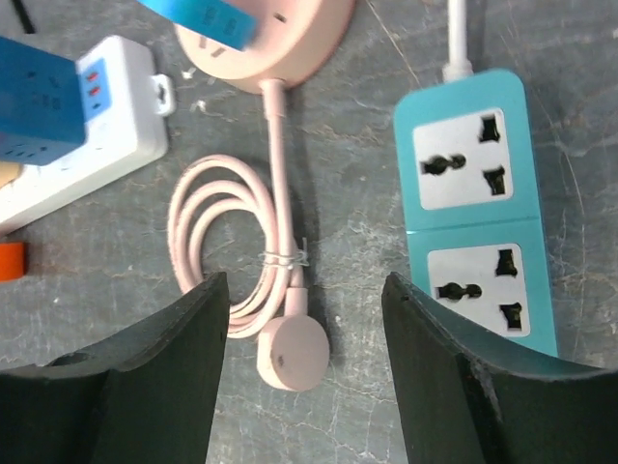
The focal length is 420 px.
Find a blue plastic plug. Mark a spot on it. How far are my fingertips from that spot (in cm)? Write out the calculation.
Where the fingertips would meet: pixel (305, 280), depth ≈ 15.0 cm
Blue plastic plug: pixel (12, 120), depth ≈ 23.8 cm
Ahead = object depth - fingertip depth = 23.8 - 15.0 = 8.8 cm
Right of the fingertips ≈ -17.0 cm
Down from the fingertips ≈ -8.2 cm
Straight-line distance = sqrt(ahead^2 + right^2 + down^2) = sqrt(8.8^2 + (-17.0)^2 + (-8.2)^2) = 20.8 cm
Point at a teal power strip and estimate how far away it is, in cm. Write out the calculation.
Pixel: (478, 256)
Edges: (406, 227), (540, 210)
Span in pixels = sqrt((540 - 406)^2 + (227 - 210)^2) = 135 px
Physical span ≈ 4.8 cm
Distance from the camera = focal length * physical span / span in pixels = 420 * 4.8 / 135 = 14.9 cm
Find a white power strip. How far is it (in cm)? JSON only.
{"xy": [126, 144], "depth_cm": 25.6}
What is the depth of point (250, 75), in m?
0.210
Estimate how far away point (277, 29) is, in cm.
19.9
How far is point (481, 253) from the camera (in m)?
0.155
